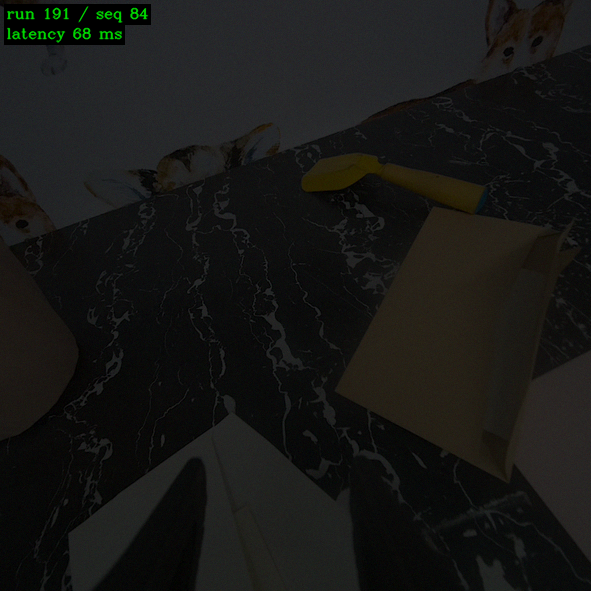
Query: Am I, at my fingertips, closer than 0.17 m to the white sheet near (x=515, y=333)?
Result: Nope
